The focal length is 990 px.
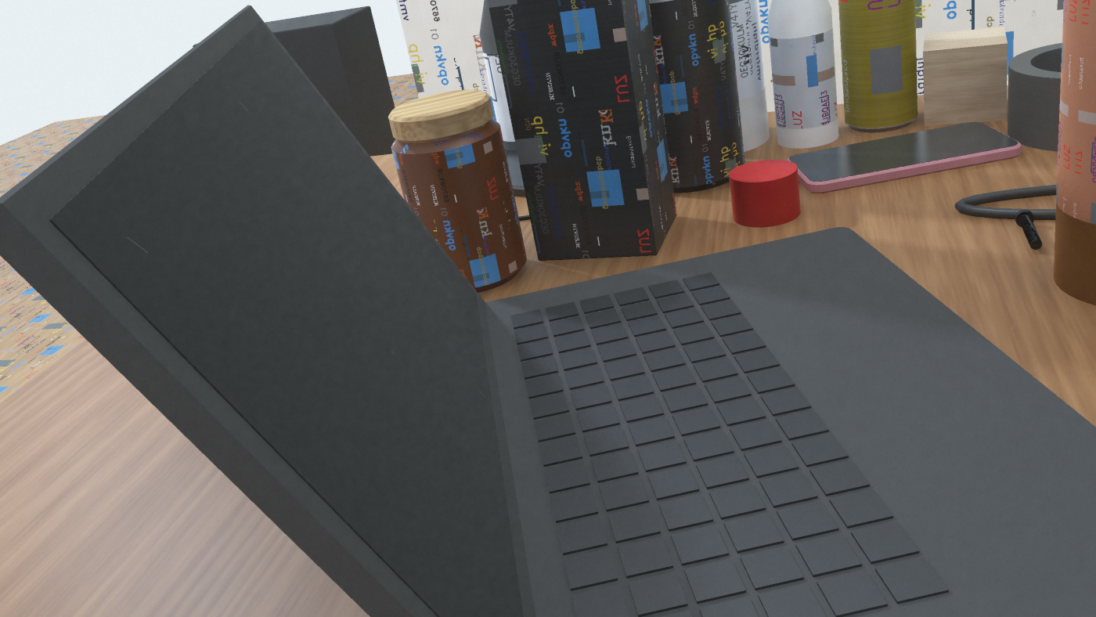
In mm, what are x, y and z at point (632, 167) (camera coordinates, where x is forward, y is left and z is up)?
(585, -49, 83)

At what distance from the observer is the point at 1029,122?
25.80 inches

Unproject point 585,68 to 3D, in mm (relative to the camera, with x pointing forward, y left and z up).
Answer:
(566, -21, 137)

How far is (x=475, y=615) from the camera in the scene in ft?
0.907

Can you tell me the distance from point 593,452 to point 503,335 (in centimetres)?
13.0

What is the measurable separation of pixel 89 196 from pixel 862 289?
1.221 feet

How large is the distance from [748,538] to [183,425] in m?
0.197

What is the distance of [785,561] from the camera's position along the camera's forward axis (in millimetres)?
323

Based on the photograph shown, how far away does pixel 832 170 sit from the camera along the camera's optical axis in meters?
0.665

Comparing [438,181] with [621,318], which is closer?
[621,318]

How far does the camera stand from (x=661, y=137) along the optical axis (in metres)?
0.625

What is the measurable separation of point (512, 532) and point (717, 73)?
0.411m

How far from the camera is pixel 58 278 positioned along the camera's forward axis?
0.652 feet

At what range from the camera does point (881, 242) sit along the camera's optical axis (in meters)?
0.566

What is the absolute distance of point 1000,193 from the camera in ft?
1.923

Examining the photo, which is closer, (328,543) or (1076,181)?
(328,543)

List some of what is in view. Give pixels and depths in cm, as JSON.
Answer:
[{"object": "phone", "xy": [903, 156], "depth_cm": 66.4}, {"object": "bolt", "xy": [1029, 228], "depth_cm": 53.2}]

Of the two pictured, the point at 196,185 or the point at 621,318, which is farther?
the point at 621,318
